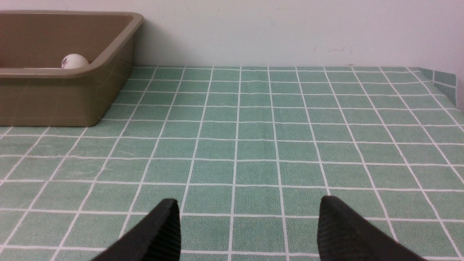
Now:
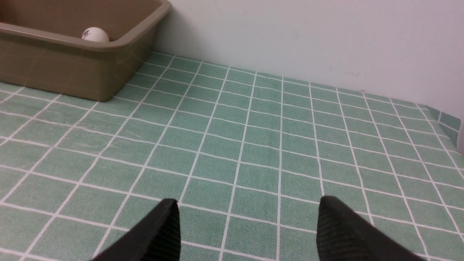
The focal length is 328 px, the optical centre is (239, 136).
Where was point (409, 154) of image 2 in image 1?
[406, 120]
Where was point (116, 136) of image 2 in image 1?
[109, 158]
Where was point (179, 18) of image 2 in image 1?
[154, 28]
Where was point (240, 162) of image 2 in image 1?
[236, 161]
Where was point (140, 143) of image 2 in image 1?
[133, 160]
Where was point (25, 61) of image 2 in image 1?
[7, 101]
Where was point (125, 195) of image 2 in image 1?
[126, 215]
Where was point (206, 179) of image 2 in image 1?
[204, 184]
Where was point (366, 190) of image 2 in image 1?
[368, 165]
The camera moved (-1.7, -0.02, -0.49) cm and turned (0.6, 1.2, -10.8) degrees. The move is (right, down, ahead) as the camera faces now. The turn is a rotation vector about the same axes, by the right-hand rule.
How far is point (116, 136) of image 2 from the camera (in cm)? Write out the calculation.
Match in image 1: (109, 158)
Lens distortion: small
Without the rotation = (109, 158) rotated by (-0.6, -1.2, 10.8) degrees = (99, 136)
Parallax in x = 99 − 116 = -17 px
Pixels from centre = 99 − 239 = -140 px
Depth = (focal length × move right − pixels from centre × move ahead) ÷ parallax = (328 × (-1.7) − (-140) × (-0.49)) ÷ (-17) = (-557.6 − 68.6) ÷ (-17) = -626.2 ÷ (-17) = 36.8 cm
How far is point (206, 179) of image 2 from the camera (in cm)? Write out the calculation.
Match in image 1: (204, 184)
Lens distortion: small
Without the rotation = (204, 184) rotated by (-0.6, -1.2, 10.8) degrees = (188, 180)
Parallax in x = 188 − 206 = -18 px
Pixels from centre = 188 − 239 = -51 px
Depth = (focal length × move right − pixels from centre × move ahead) ÷ parallax = (328 × (-1.7) − (-51) × (-0.49)) ÷ (-18) = (-557.6 − 24.99) ÷ (-18) = -582.59 ÷ (-18) = 32.4 cm
